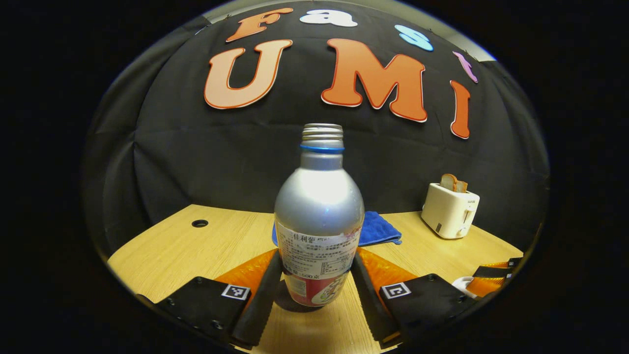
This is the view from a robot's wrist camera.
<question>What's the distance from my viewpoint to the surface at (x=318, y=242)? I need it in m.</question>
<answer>0.082</answer>
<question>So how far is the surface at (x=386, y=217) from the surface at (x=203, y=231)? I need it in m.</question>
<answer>0.599</answer>
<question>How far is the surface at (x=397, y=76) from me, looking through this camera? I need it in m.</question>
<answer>0.360</answer>
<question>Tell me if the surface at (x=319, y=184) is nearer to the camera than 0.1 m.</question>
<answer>Yes.</answer>
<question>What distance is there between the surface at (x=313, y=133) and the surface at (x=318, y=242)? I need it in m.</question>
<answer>0.070</answer>
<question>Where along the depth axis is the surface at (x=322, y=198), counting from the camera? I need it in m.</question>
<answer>0.082</answer>
